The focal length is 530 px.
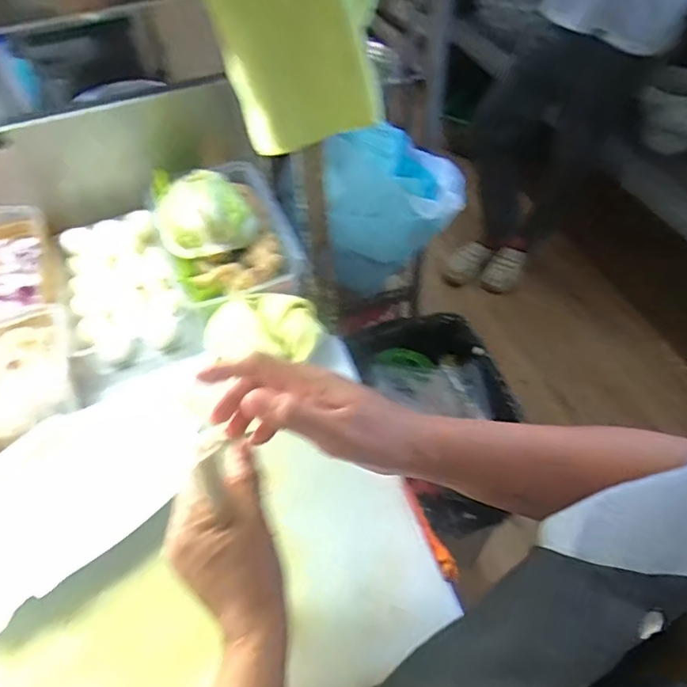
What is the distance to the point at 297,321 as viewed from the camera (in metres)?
0.603

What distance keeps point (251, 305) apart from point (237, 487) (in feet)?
0.958

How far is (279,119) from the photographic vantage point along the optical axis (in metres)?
0.340

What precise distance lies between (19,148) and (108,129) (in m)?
0.143

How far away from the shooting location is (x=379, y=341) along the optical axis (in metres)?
1.091

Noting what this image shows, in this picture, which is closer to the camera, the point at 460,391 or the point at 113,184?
the point at 113,184

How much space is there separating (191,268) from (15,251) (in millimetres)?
260

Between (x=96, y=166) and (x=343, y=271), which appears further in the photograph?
(x=343, y=271)

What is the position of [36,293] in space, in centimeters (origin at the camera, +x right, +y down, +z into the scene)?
(-39.3, -6.4, 67.5)

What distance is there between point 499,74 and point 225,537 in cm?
235.7

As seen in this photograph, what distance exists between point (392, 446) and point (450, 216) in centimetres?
59.0

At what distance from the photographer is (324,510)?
0.493 metres

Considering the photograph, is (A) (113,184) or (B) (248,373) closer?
(B) (248,373)

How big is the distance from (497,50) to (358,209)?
1695 millimetres

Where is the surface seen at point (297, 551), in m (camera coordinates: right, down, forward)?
(-0.041, 0.187, 0.476)

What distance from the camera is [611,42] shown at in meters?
1.521

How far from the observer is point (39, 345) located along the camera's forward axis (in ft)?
1.954

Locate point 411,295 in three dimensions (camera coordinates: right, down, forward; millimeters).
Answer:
(163, -114, 1256)

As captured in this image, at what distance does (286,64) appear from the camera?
0.323m

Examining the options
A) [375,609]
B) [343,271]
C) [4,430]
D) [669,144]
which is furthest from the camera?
[669,144]

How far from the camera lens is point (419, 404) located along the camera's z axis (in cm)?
104.7

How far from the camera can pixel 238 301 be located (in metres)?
0.626

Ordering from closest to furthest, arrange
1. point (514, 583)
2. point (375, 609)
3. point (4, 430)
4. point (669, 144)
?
point (514, 583) < point (375, 609) < point (4, 430) < point (669, 144)
